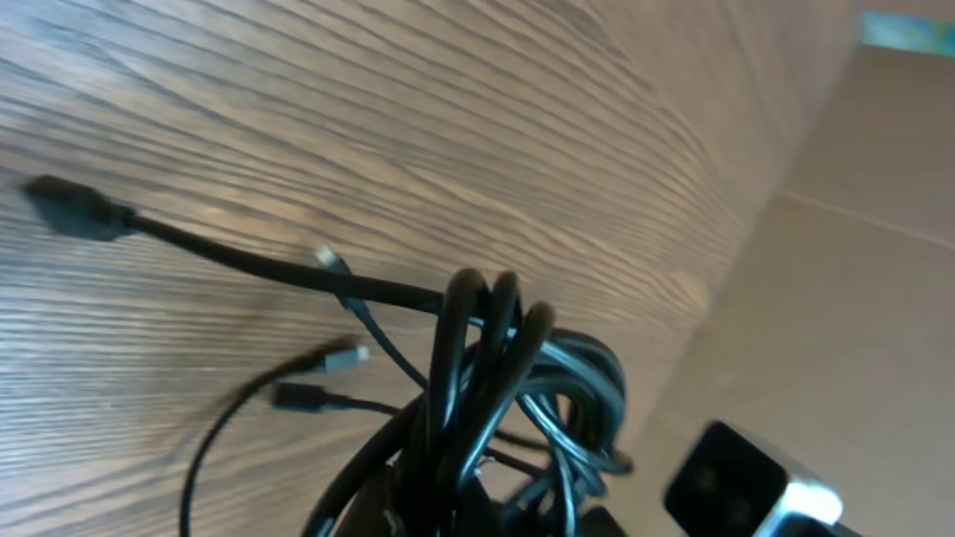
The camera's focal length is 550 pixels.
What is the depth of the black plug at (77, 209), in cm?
19.0
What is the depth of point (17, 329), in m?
0.186
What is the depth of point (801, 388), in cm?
74.8
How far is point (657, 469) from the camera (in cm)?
85.8
